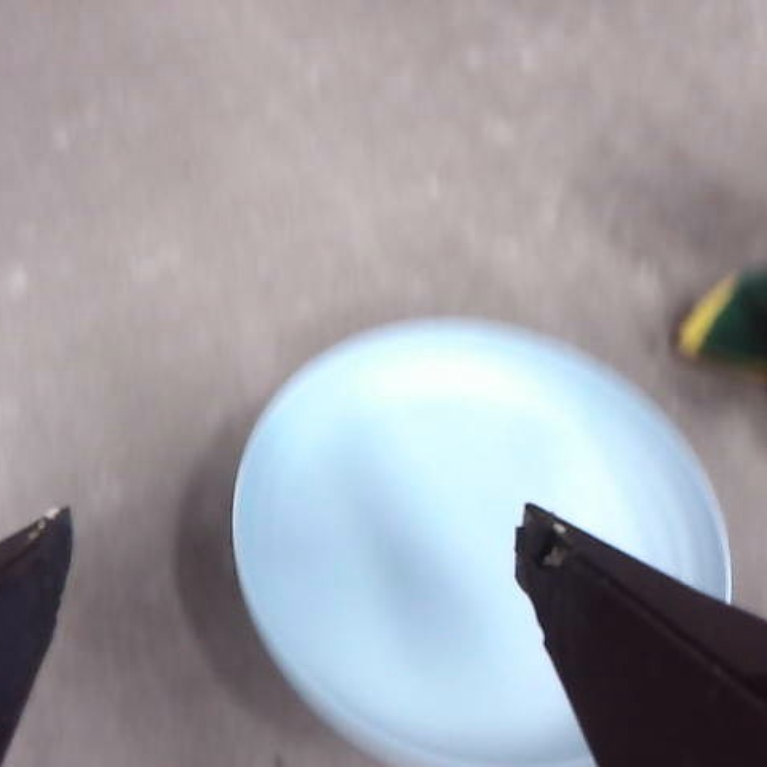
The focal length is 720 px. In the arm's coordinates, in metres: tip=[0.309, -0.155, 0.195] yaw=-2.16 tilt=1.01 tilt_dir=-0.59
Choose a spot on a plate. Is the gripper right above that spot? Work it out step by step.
Plate: at (395, 462)
Spot straight below the gripper: (303, 747)
Error right in the image ~ 0.045 m
Error up in the image ~ 0.118 m
Image right, in the arm's axes = (cos(yaw), sin(yaw)) = (cos(-2.16), sin(-2.16)) = (-0.556, -0.831)
Image up, in the arm's axes = (-sin(yaw), cos(yaw)) = (0.831, -0.556)
Move = error right * image right + error up * image up = 0.045 * (-0.556, -0.831) + 0.118 * (0.831, -0.556) = (0.073, -0.103) m
Goal = tip + move = (0.309, -0.155) + (0.073, -0.103) = (0.382, -0.258) m
Length of the move = sqrt(0.073**2 + (-0.103)**2) = 0.126 m
Lined up (within 0.02 m)? 0.126 >= 0.02, so no
